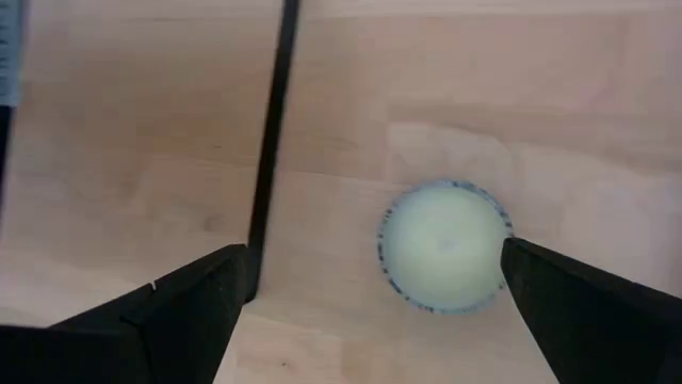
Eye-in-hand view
[INFO] dist the shelf leg at (271, 139) to the surface at (328, 216): 2.5 inches.
[INFO] estimated depth of the white candle tin at (444, 245): 6.2 inches.
[INFO] lens-to-shelf leg at (271, 139) distance: 8.8 inches.
[INFO] the surface at (248, 37) distance from viewpoint: 9.1 inches.
[INFO] the surface at (328, 216) distance to camera: 8.2 inches.
[INFO] camera depth of the surface at (217, 237): 9.1 inches.
[INFO] the surface at (619, 138) or the surface at (334, 41) in front: The surface at (619, 138).
